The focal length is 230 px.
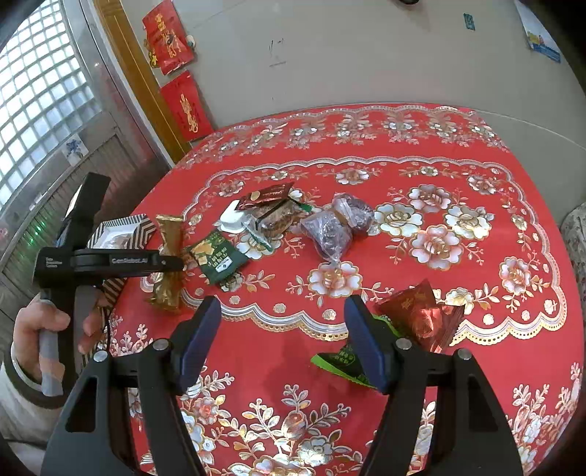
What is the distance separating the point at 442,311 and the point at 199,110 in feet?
2.71

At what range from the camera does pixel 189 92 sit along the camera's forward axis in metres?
0.61

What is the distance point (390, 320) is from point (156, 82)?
961 millimetres

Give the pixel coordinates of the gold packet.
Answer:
[169,252]

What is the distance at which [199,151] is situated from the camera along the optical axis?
1.945 ft

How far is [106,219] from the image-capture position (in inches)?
22.76

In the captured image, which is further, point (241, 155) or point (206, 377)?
point (241, 155)

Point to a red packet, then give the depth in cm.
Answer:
(421,314), 12.8 cm

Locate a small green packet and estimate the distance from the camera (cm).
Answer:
[340,360], 13.7 cm

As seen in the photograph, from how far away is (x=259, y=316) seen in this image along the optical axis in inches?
8.15

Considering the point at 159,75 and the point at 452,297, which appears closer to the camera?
the point at 452,297

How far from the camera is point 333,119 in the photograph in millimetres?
462

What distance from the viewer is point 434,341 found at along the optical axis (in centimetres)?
11.4

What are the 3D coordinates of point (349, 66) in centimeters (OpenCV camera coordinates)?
(17.8, -44.9, 43.8)

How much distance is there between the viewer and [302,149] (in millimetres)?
398

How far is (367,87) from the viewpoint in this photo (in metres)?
0.47

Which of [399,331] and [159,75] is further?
[159,75]

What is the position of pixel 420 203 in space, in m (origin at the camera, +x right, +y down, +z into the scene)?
(0.168, -0.045, 0.233)

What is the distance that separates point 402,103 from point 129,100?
87.5cm

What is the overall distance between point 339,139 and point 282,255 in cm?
27.4
